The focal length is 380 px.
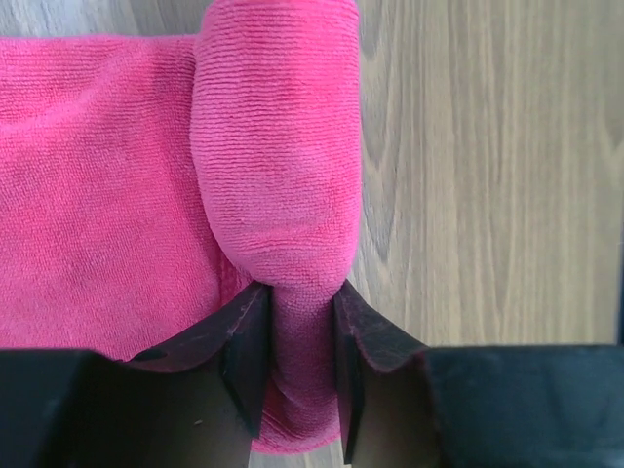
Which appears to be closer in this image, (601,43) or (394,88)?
(394,88)

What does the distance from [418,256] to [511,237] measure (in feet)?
0.208

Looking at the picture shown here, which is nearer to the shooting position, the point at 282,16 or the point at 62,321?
the point at 282,16

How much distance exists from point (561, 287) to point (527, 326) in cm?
3.4

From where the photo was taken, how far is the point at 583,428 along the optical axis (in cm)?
3.0

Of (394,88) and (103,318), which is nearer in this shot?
(103,318)

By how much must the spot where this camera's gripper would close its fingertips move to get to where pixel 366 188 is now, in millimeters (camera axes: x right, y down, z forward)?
(29, -39, 20)

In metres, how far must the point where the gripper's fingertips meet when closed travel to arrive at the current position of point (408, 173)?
0.073

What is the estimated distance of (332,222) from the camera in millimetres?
118

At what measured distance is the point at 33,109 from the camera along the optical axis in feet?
0.378

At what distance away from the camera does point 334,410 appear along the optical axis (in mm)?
135

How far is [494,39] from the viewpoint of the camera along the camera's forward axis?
184mm

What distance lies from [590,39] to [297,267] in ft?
0.714

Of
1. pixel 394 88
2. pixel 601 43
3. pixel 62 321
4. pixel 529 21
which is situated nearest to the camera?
pixel 62 321

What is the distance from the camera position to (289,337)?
0.126m

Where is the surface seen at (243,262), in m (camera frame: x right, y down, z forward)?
(-0.023, 0.008, 0.123)

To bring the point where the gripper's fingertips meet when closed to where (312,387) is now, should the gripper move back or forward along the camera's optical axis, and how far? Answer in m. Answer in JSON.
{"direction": "back", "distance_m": 0.019}

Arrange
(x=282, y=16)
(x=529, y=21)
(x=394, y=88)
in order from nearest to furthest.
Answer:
1. (x=282, y=16)
2. (x=394, y=88)
3. (x=529, y=21)

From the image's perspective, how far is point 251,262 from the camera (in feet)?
0.398

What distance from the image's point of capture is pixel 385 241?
0.583 feet

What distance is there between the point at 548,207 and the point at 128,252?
0.218 metres

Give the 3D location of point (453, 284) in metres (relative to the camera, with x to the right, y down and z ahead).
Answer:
(0.073, 0.023, 0.199)

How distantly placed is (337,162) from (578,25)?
0.610 feet

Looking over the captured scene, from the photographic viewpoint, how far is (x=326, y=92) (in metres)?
0.110

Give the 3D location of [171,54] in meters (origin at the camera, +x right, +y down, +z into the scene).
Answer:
(-0.047, -0.061, 0.125)

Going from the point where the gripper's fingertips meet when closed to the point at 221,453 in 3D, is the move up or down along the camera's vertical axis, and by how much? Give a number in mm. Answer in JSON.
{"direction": "down", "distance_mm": 26}

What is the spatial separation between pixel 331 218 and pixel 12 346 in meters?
0.112
